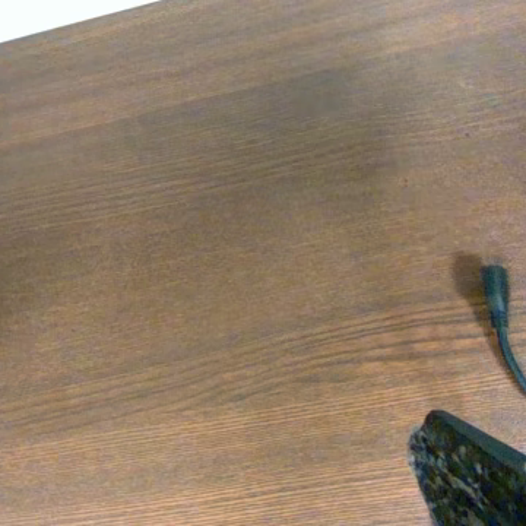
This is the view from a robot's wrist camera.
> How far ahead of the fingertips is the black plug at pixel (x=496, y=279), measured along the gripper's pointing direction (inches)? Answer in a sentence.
Depth-wise, along the approach, the black plug at pixel (x=496, y=279) lies in front of the fingers by 8.7 inches.
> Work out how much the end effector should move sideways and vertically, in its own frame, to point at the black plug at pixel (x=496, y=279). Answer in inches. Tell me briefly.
Move 8.2 inches right and 3.3 inches down.
